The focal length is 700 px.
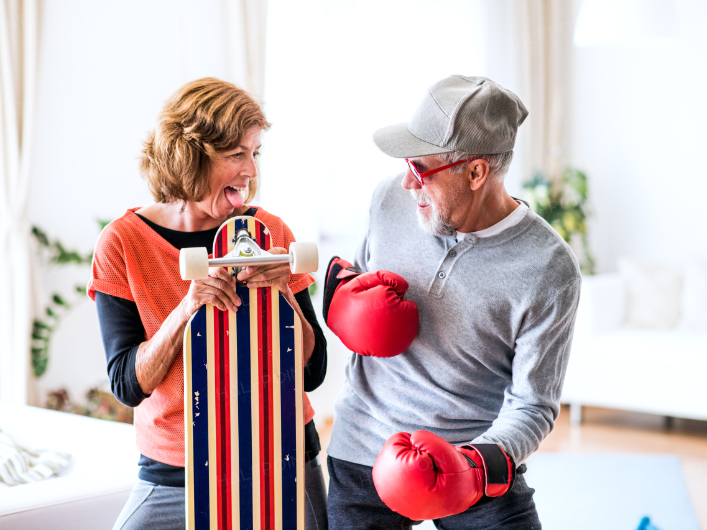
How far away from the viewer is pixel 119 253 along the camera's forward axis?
4.20 feet

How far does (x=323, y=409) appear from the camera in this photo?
150 inches

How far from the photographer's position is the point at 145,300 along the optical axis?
4.26 ft

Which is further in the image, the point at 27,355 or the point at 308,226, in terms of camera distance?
the point at 308,226

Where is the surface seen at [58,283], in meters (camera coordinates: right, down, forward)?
(-1.36, 0.09, 3.24)

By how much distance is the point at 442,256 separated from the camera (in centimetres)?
146

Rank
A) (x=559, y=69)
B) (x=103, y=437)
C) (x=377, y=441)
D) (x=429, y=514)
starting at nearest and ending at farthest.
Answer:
(x=429, y=514), (x=377, y=441), (x=103, y=437), (x=559, y=69)

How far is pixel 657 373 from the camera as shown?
365 cm

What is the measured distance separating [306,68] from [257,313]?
2.58 metres

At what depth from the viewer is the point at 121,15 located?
3271 millimetres

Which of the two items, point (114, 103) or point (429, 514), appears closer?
point (429, 514)

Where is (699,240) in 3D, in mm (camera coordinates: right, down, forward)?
(2293, -161, 4649)

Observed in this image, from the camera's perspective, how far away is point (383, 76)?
397 centimetres

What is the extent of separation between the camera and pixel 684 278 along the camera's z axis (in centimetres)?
420

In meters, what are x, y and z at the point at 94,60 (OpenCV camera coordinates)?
(-1.18, -0.93, 3.21)

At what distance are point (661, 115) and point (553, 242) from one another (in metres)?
3.83

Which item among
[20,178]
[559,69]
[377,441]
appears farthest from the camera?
[559,69]

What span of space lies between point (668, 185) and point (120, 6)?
3.60 metres

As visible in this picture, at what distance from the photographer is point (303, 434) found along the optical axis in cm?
132

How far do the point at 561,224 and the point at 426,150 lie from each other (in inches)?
132

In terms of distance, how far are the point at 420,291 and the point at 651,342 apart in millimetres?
2720

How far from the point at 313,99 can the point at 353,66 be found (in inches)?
15.2
